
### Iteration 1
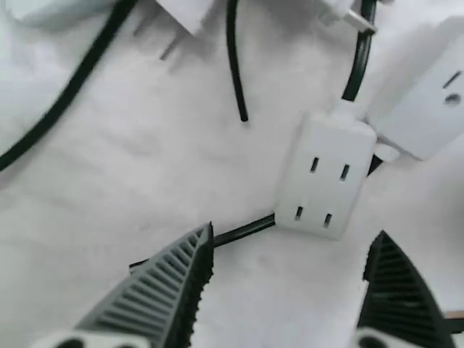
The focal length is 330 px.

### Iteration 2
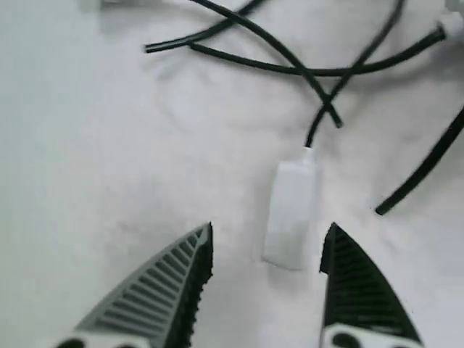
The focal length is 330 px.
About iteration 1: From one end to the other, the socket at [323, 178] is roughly 56 mm.
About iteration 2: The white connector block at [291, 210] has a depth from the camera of 167 mm.
